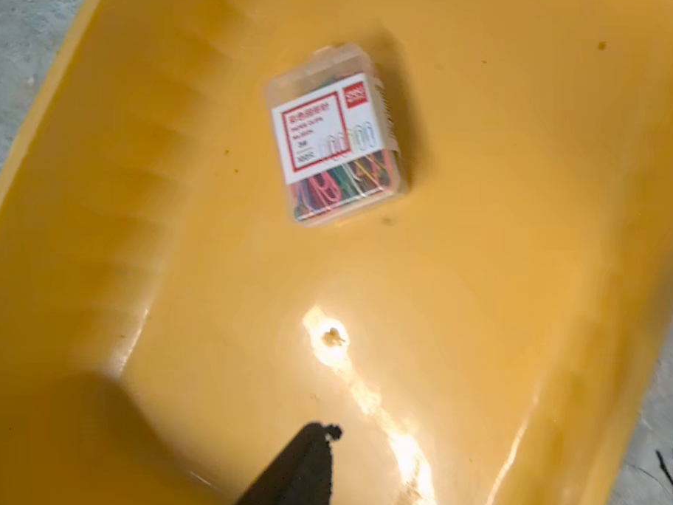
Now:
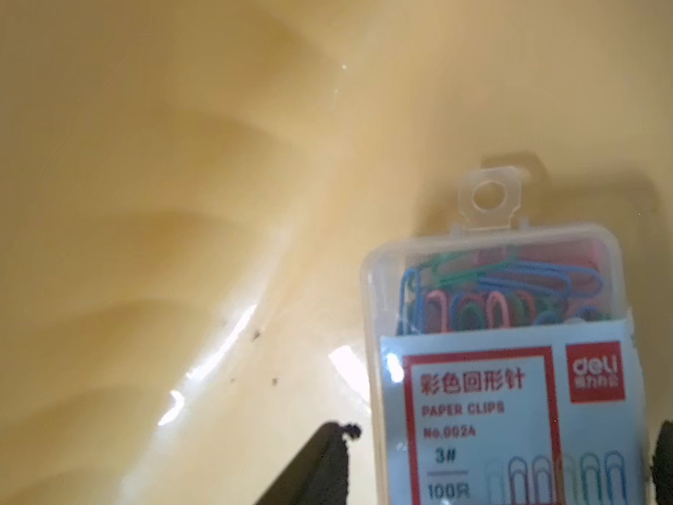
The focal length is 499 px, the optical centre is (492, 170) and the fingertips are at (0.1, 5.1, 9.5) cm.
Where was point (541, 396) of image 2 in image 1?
[335, 109]
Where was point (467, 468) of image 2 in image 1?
[311, 146]
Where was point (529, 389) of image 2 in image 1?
[331, 109]
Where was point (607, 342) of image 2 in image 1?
[358, 82]
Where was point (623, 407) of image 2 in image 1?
[367, 104]
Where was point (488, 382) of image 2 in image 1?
[315, 111]
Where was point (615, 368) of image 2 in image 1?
[362, 91]
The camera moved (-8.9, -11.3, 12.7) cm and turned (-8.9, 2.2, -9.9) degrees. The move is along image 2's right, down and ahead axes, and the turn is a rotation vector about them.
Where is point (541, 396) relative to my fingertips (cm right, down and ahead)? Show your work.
Match in image 1: (335, 109)
Lens distortion: small
With the camera's turn undone = (335, 109) rotated by (8.9, -2.2, 9.9) degrees = (328, -2)
Parallax in y = -2 − 396 = -398 px
Pixels from centre = -2 − 170 = -172 px
Depth = (focal length × move down − pixels from centre × move ahead) / parallax = (499 × (-11.3) − (-172) × 12.7) / (-398) = (-5638.7 − (-2184.4)) / (-398) = -3454.3 / (-398) = 8.7 cm
Right of the camera ≈ 0.8 cm
Down from the camera ≈ 3.7 cm
Offset = (right, down, depth) − fingertips = (0.8, 3.7, 8.7) − (0.1, 5.1, 9.5) = (0.7, -1.4, -0.8) cm
Would closing now pinch that exact spot? maybe
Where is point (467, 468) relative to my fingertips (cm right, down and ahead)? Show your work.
Match in image 1: (311, 146)
Lens distortion: small
With the camera's turn undone = (311, 146) rotated by (8.9, -2.2, 9.9) degrees = (298, 32)
Parallax in y = 32 − 468 = -436 px
Pixels from centre = 32 − 170 = -138 px
Depth = (focal length × move down − pixels from centre × move ahead) / parallax = (499 × (-11.3) − (-138) × 12.7) / (-436) = (-5638.7 − (-1752.6)) / (-436) = -3886.1 / (-436) = 8.9 cm
Right of the camera ≈ -0.5 cm
Down from the camera ≈ 5.0 cm
Offset = (right, down, depth) − fingertips = (-0.5, 5.0, 8.9) − (0.1, 5.1, 9.5) = (-0.6, -0.1, -0.6) cm
Would closing now pinch that exact spot? yes
